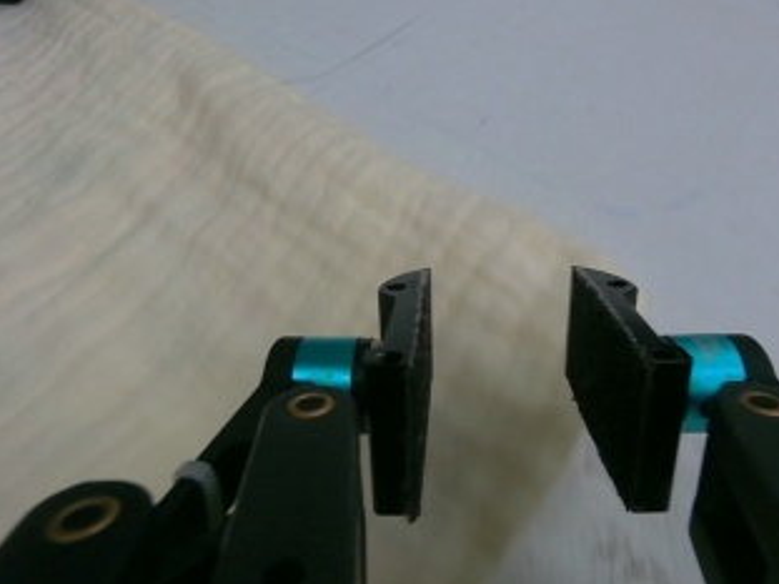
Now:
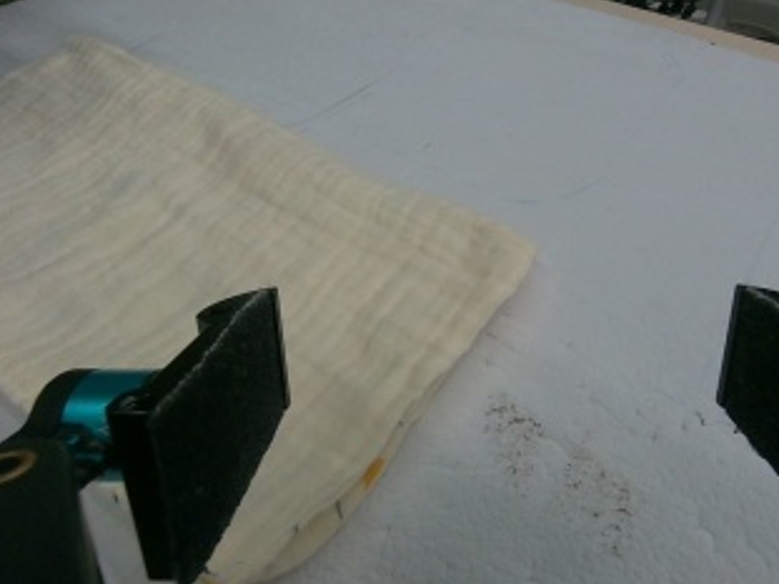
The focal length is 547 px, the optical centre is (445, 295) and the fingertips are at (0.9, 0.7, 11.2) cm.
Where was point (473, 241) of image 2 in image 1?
[558, 269]
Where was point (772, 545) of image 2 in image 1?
out of view
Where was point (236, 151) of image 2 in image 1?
[219, 114]
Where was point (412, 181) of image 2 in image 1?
[466, 172]
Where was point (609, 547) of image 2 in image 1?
out of view
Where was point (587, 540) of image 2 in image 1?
out of view
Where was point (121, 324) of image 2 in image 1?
[60, 399]
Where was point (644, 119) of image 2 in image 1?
[766, 97]
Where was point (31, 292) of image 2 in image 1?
out of view
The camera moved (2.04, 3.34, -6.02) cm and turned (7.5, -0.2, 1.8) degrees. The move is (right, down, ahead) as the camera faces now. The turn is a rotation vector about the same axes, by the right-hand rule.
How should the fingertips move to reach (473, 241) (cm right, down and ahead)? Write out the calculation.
Same point in image 1: (558, 269)
Lens distortion: small
Corrected for the turn = (558, 269) rotated by (-7.5, 0.2, -1.8) degrees = (560, 337)
Shift in y = 337 - 241 = 96 px
Pixels from centre = 337 - 295 = 42 px
Depth = (focal length * move down - pixels from centre * move ahead) / shift = (547 * 3.34 - 42 * (-6.02)) / 96 = (1826.98 - (-252.84)) / 96 = 2079.82 / 96 = 21.7 cm
Right of the camera = (x - centre x) * depth / focal length = (473 - 445) * 21.7 / 547 = 1.1 cm
Down from the camera = (y - centre y) * depth / focal length = (241 - 295) * 21.7 / 547 = -2.1 cm
From the fingertips = (right, down, depth) - fingertips = (1.1, -2.1, 21.7) - (0.9, 0.7, 11.2) = (0.2, -2.8, 10.5) cm
Would closing now pinch that exact spot? no
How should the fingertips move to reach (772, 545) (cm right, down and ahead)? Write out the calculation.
Same point in image 1: out of view, so can't triangulate
Depth ≈ 14.0 cm
Right of the camera ≈ 8.5 cm
Down from the camera ≈ 6.5 cm
From the fingertips = (right, down, depth) - fingertips = (8.5, 6.5, 14.0) - (0.9, 0.7, 11.2) = (7.6, 5.8, 2.8) cm
Would closing now pinch that exact spot? no
